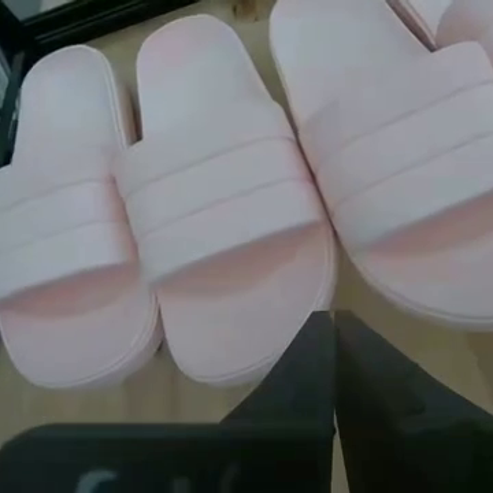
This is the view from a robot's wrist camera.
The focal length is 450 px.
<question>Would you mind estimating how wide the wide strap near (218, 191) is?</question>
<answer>approx. 0.091 m</answer>
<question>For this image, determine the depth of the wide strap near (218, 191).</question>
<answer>approx. 0.213 m</answer>
